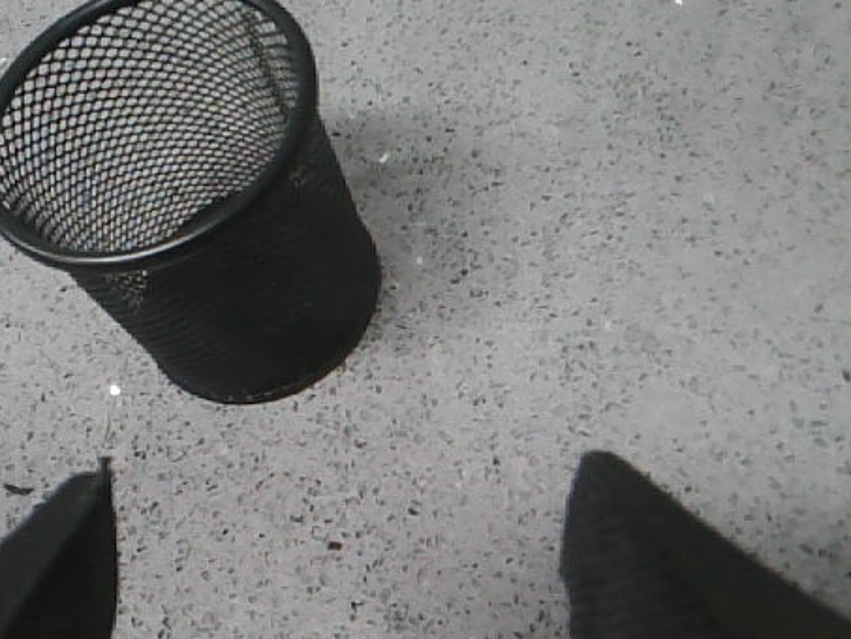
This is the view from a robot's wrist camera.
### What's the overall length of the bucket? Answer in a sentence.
The span of the bucket along its longest direction is 12.3 centimeters.

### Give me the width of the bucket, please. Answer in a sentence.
Measured across, the bucket comes to 8.2 centimeters.

